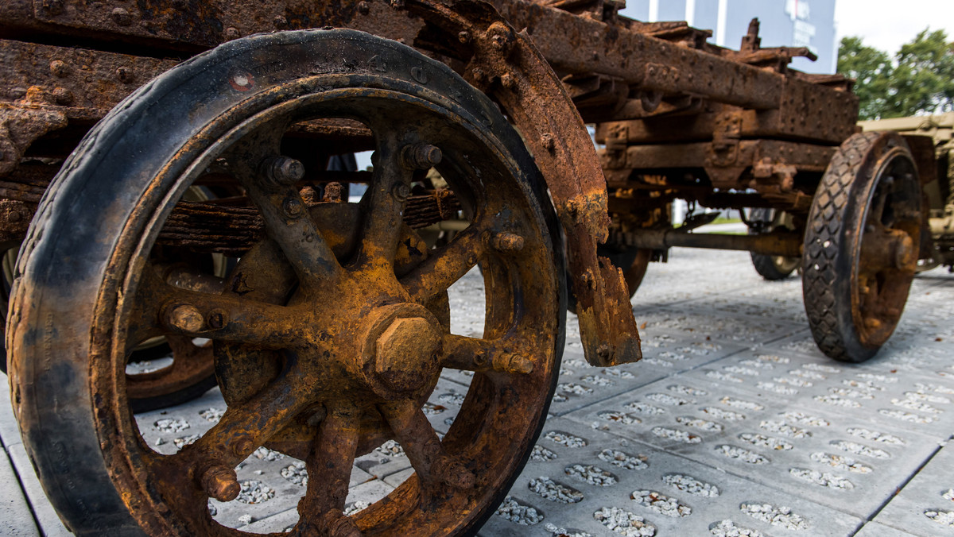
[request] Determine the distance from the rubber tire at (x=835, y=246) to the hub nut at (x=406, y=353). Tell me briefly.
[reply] Roughly 1.78 metres in a straight line.
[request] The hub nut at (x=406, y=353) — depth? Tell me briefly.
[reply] Roughly 1.52 metres from the viewpoint.
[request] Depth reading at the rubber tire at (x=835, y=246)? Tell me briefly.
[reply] 2.77 metres from the camera.
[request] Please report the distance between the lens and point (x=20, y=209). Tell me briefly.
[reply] It's 1.45 metres away.
